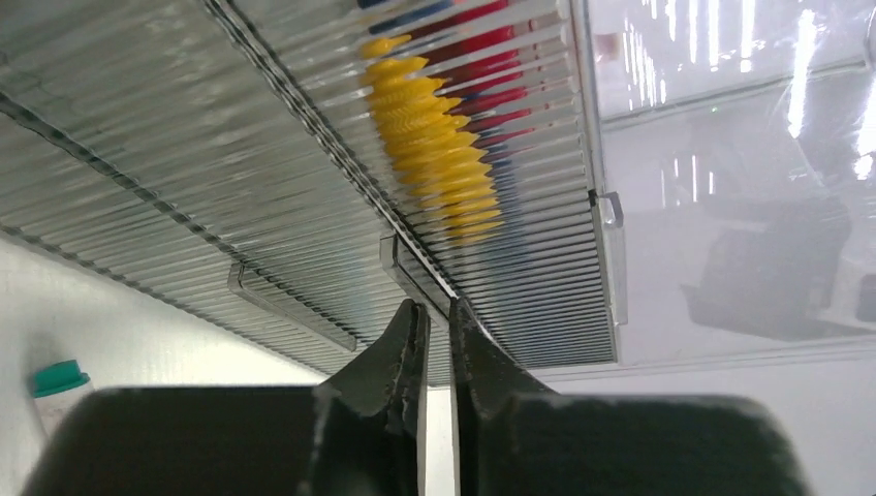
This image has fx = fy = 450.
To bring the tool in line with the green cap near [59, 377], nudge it left.
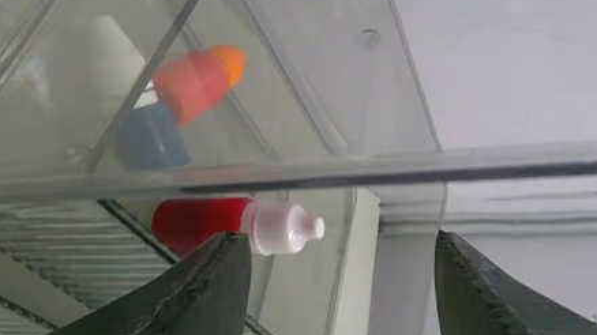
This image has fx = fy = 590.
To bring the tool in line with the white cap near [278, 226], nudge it left.
